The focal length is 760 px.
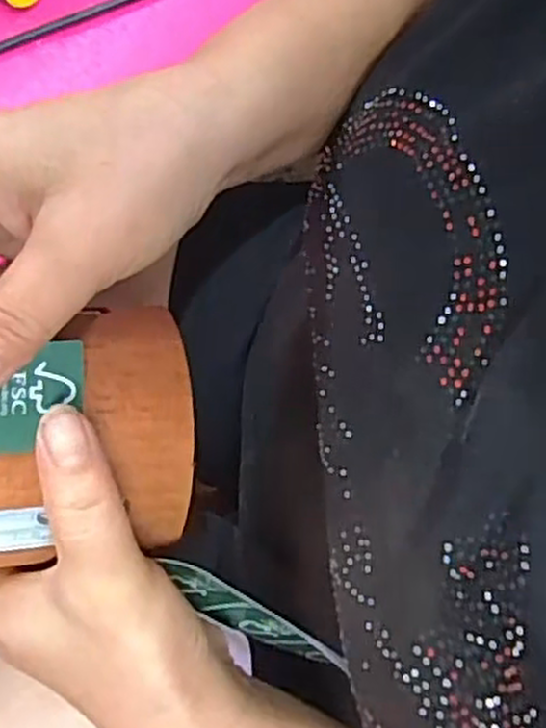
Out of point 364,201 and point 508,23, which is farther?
point 364,201

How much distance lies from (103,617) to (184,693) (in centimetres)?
3.4

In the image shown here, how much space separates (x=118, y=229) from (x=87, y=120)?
3.0 centimetres

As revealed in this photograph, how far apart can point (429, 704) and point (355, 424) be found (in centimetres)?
6.8

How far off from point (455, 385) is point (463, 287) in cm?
2.4

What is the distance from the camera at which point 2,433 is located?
20.8 cm

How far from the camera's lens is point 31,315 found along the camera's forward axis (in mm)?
187

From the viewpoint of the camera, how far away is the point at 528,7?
7.04 inches

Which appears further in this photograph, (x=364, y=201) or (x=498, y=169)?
(x=364, y=201)

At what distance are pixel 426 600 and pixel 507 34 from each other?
0.455 ft

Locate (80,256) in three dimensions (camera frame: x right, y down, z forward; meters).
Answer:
(-0.047, -0.027, 0.182)

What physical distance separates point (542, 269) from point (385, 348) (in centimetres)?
5.1

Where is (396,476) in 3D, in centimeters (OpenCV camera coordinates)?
(3.1, 2.7, 20.7)

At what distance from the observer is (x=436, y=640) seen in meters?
0.193

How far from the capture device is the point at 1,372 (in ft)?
0.644

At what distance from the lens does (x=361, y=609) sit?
0.715 feet

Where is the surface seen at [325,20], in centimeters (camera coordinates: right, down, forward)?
(1.7, -11.1, 23.2)

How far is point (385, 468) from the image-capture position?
0.211m

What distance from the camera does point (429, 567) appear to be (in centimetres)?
19.6

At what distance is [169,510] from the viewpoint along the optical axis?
0.234 metres
